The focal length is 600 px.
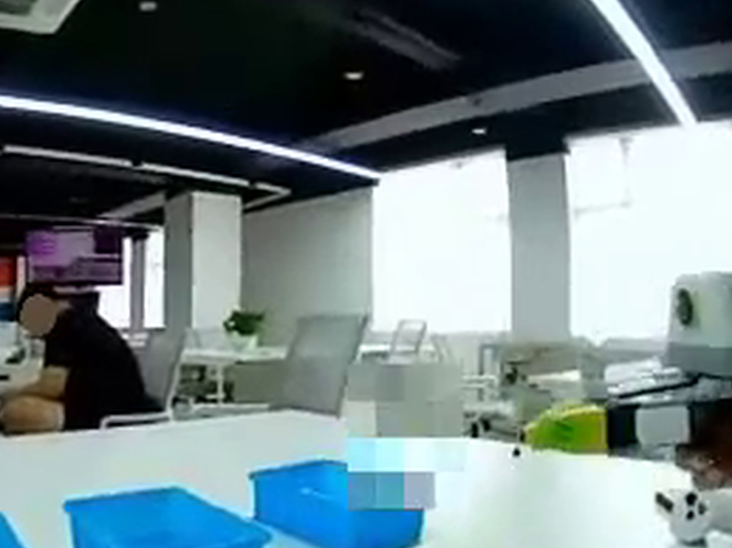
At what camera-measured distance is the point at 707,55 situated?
11.010 feet

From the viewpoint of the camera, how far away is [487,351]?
503.5 centimetres

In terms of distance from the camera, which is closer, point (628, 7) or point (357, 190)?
point (628, 7)

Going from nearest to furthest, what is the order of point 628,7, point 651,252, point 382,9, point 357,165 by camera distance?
point 628,7
point 382,9
point 651,252
point 357,165

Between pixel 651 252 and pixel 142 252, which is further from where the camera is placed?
pixel 142 252

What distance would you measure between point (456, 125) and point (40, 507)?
15.216 ft

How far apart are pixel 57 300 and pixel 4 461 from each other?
65.55 inches

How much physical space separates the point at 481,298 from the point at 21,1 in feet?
13.775

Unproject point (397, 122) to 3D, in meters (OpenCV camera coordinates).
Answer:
(0.288, -1.254, 4.877)

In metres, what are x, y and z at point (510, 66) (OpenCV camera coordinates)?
(1.068, -1.476, 4.009)

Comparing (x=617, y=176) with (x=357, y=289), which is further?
(x=357, y=289)

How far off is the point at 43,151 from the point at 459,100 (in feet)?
11.474

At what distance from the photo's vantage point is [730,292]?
12.48 inches

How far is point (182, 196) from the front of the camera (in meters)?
5.462

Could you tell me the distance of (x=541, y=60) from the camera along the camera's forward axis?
390.2 centimetres

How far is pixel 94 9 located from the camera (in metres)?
2.741

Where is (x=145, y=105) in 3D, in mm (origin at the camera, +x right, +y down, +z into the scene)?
(-1603, -1306, 4164)

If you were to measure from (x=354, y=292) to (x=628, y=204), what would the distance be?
2.654 meters

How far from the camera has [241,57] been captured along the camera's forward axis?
3.613 m

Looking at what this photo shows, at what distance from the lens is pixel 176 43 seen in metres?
3.292

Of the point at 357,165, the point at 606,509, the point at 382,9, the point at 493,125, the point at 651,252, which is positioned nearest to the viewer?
the point at 606,509

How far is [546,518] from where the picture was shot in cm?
63.0

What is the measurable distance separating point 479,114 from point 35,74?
10.574ft
